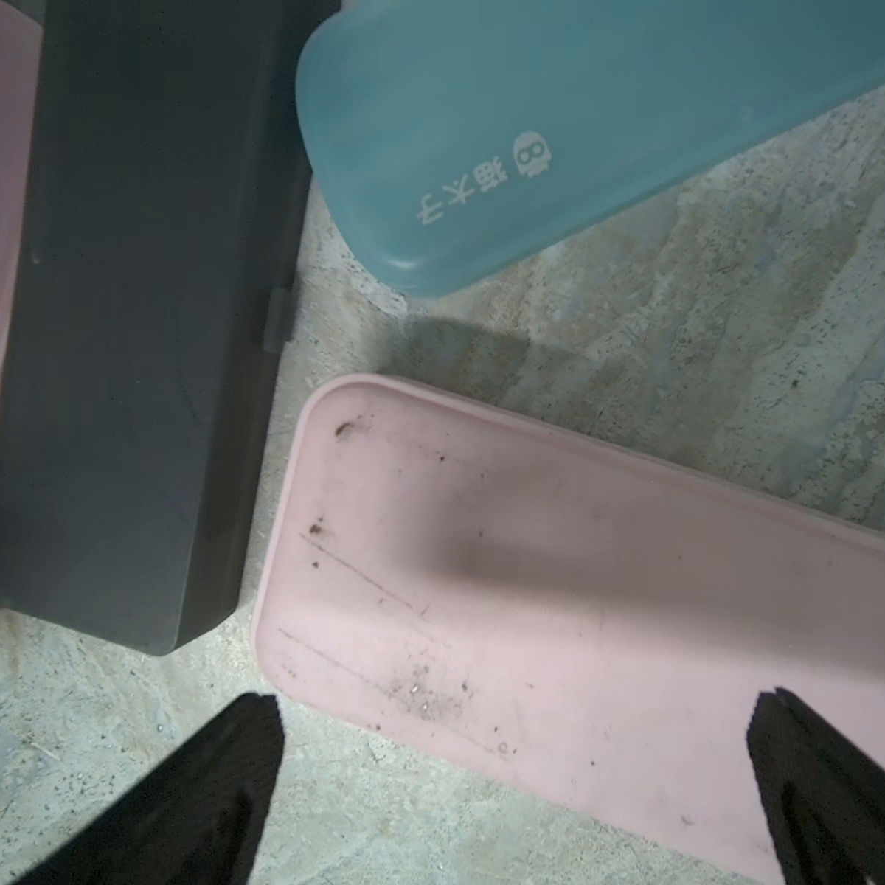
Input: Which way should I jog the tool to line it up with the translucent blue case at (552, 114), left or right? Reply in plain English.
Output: Looks like right.
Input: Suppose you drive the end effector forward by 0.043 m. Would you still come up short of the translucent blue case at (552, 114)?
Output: yes
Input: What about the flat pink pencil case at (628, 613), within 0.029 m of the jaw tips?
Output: no
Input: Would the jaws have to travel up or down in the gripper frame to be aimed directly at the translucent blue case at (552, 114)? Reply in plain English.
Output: Shift up.
